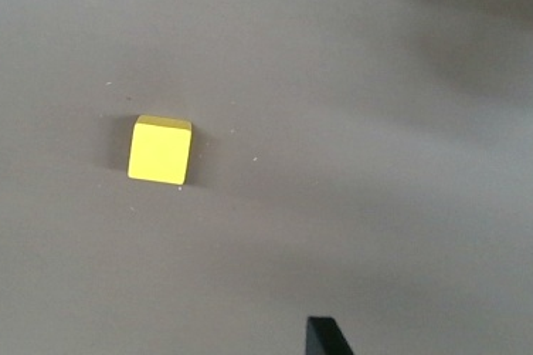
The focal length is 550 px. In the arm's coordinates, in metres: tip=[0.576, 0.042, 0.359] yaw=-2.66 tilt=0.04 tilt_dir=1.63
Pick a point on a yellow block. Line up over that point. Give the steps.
Yellow block: at (159, 155)
Where the gripper would land: (177, 140)
Gap right in the image ≈ -0.016 m
Gap up in the image ≈ -0.013 m
Image right, in the arm's axes = (cos(yaw), sin(yaw)) = (cos(-2.66), sin(-2.66)) = (-0.886, -0.463)
Image up, in the arm's axes = (-sin(yaw), cos(yaw)) = (0.463, -0.886)
Move = gap right × image right + gap up × image up = -0.016 × (-0.886, -0.463) + (-0.013) × (0.463, -0.886) = (0.008, 0.019) m
Goal = tip + move = (0.576, 0.042) + (0.008, 0.019) = (0.584, 0.061) m
Distance to move = √(0.008² + 0.019²) = 0.021 m
Lined up before moving (within 0.02 m)? 0.021 ≥ 0.02, so no
